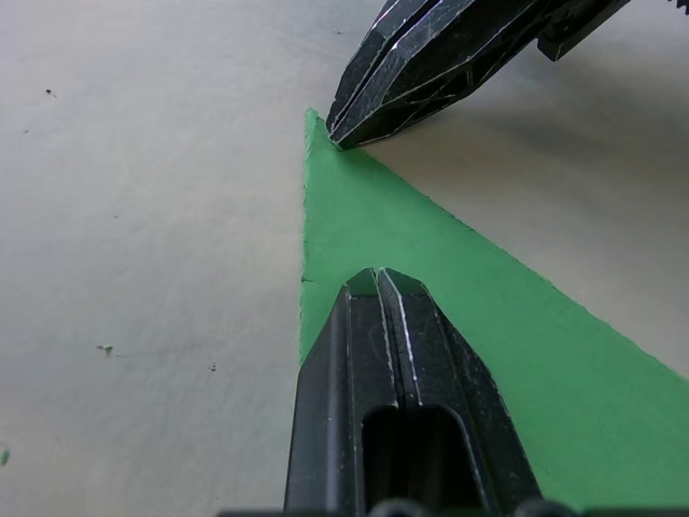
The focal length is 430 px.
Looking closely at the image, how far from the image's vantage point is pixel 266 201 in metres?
0.115

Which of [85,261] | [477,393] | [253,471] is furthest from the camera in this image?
[85,261]

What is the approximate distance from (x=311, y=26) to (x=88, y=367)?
0.434 feet

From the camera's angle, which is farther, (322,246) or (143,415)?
(322,246)

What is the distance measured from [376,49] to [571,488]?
11.3 centimetres

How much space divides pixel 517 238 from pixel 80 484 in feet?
0.382

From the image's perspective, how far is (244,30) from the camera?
151 millimetres

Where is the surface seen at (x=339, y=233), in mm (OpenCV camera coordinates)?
(-1, -6, 110)

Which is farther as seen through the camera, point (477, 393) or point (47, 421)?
point (47, 421)

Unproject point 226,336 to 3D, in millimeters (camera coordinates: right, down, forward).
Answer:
(-27, 18, 96)

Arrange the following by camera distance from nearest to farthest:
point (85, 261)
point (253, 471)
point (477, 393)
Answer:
point (477, 393) → point (253, 471) → point (85, 261)

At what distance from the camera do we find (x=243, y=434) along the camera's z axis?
0.284 ft

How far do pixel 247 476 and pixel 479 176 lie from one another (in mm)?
100

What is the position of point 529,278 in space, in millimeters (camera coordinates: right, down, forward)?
(48, 6, 109)

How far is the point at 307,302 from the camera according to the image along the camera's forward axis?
10.2 cm

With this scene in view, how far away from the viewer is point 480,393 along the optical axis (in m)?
0.063

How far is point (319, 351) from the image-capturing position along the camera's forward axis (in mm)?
69

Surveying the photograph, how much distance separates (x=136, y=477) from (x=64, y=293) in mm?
47

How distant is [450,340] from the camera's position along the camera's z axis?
0.229 feet

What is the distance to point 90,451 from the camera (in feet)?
0.272

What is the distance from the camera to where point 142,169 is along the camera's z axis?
0.389ft

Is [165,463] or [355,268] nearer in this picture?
[165,463]

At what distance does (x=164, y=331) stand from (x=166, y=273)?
0.015 metres
